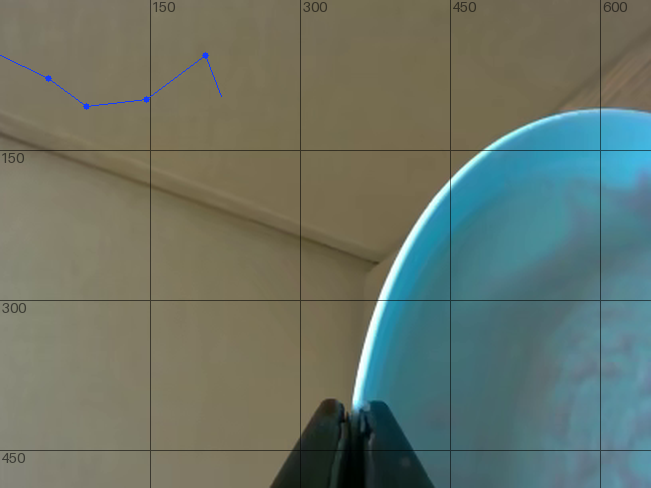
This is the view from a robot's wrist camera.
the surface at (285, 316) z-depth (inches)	33
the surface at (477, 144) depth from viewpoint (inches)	26
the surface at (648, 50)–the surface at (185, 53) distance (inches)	19
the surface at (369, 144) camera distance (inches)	27
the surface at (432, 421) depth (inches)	5
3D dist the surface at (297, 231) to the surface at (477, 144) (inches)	14
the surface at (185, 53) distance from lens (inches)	24
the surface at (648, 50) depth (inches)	19
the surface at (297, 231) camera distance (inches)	36
